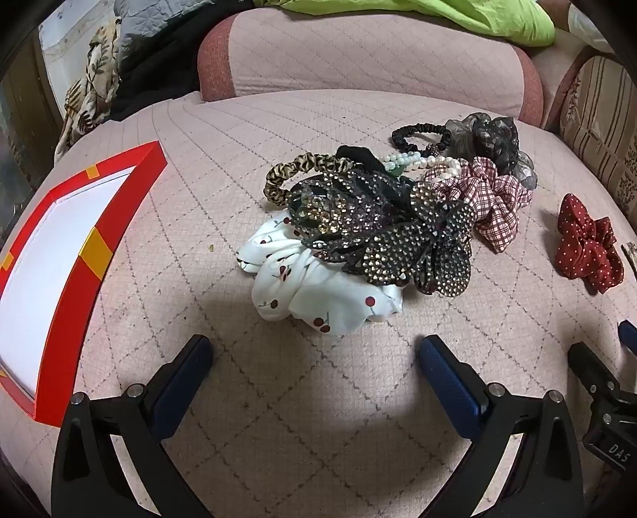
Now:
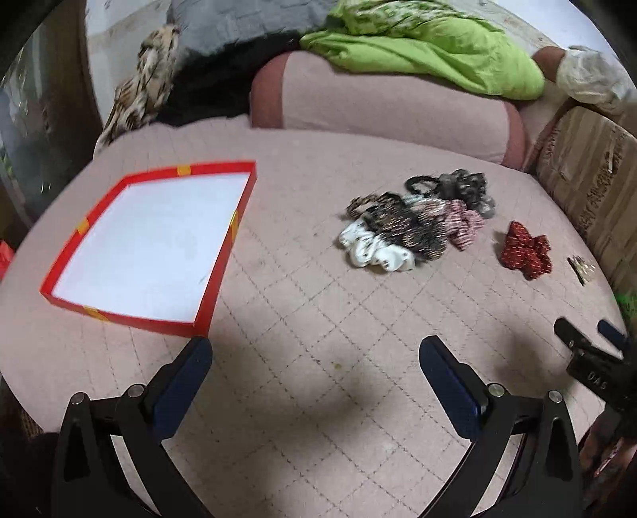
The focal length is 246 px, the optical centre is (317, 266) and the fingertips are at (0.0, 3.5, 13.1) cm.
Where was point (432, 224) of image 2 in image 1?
[441, 202]
